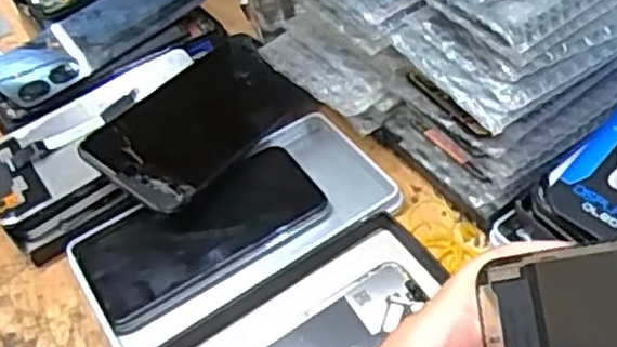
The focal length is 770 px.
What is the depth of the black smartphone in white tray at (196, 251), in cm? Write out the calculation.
Edges: (92, 294), (308, 175)
Real size: about 15.0 cm
Size in pixels = sqrt((308 - 92)^2 + (294 - 175)^2) = 247 px
Depth = focal length * real size / size in pixels = 770 * 15.0 / 247 = 46.8 cm
